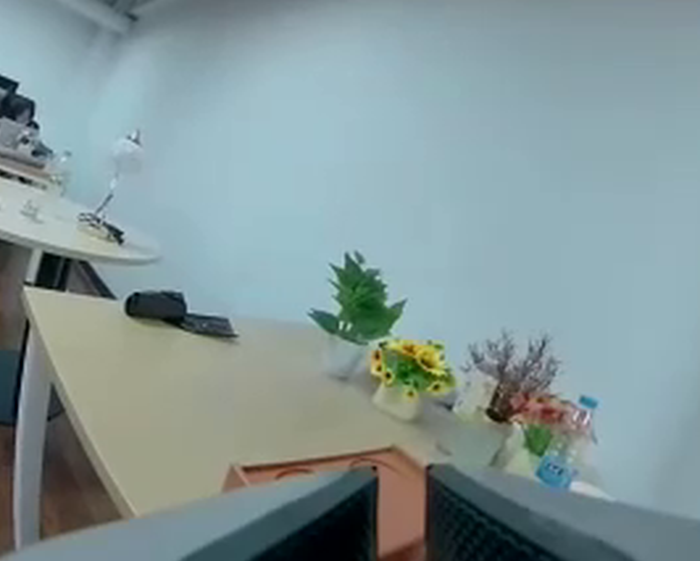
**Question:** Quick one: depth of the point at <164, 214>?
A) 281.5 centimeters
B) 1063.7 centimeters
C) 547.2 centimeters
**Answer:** A) 281.5 centimeters

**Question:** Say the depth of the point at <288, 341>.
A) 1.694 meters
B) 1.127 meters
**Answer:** B) 1.127 meters

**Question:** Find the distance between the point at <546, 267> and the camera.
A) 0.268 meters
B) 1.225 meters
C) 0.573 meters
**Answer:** B) 1.225 meters

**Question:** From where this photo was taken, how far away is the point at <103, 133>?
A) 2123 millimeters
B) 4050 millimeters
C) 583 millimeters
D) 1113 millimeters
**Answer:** B) 4050 millimeters

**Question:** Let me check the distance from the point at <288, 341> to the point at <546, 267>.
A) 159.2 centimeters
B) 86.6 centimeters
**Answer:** B) 86.6 centimeters

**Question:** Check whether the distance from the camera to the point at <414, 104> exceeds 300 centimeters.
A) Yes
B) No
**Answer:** B) No

